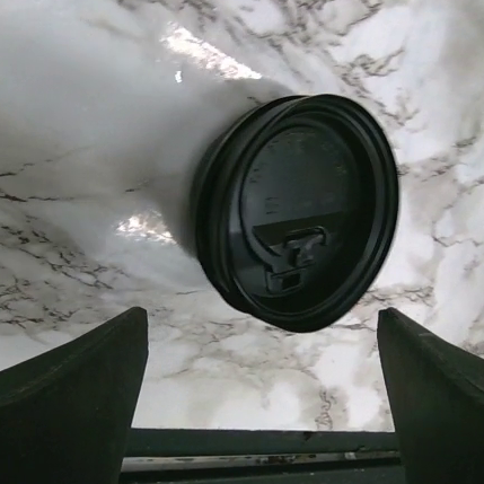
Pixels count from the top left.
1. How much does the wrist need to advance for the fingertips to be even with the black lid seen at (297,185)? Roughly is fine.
Roughly 0.06 m
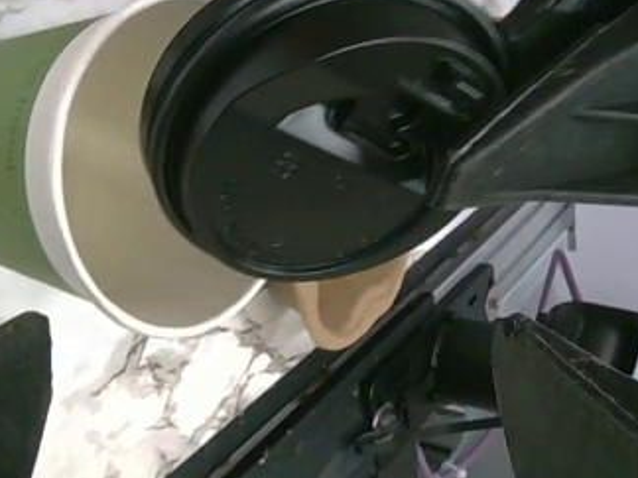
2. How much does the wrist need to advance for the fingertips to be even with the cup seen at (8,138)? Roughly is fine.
Roughly 0.05 m
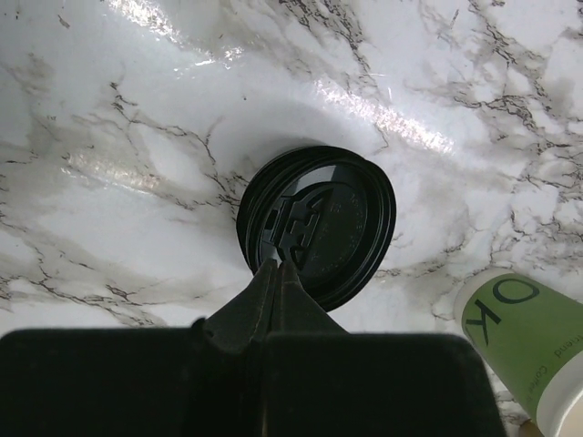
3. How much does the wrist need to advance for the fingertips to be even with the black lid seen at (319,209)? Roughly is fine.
Roughly 0.05 m
